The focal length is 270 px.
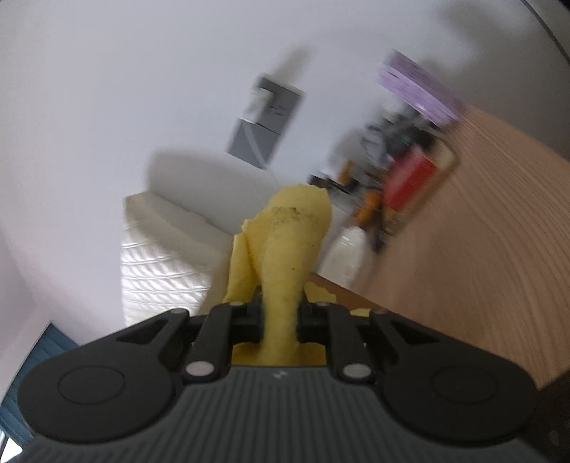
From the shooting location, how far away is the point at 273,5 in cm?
32.6

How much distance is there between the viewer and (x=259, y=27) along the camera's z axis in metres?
0.361

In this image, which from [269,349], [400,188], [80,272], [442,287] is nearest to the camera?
[269,349]

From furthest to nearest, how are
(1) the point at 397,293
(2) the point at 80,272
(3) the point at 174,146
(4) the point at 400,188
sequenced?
(2) the point at 80,272, (3) the point at 174,146, (4) the point at 400,188, (1) the point at 397,293

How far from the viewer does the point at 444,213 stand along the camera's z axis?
245 mm

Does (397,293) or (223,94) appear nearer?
(397,293)

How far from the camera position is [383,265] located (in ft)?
1.045

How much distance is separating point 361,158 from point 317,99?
5.23 inches

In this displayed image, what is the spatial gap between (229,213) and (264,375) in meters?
0.547

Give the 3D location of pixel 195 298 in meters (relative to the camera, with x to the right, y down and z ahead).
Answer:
(-0.196, 0.147, 0.574)

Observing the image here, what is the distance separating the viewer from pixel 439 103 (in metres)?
0.267

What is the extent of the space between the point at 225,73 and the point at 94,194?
1.757 ft

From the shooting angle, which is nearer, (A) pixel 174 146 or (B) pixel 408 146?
(B) pixel 408 146

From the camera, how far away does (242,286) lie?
0.381 feet

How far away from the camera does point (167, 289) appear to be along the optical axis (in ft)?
1.934

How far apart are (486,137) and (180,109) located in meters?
0.518

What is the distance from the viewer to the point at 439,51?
301 mm

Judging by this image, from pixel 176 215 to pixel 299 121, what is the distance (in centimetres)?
33.6

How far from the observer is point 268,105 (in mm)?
444

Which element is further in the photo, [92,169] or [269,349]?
[92,169]

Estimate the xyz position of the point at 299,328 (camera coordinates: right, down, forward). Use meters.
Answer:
(0.006, 0.032, 0.087)

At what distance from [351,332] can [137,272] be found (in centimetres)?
65.1

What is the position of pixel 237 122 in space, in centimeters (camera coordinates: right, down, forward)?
(-8.3, -21.1, 47.2)
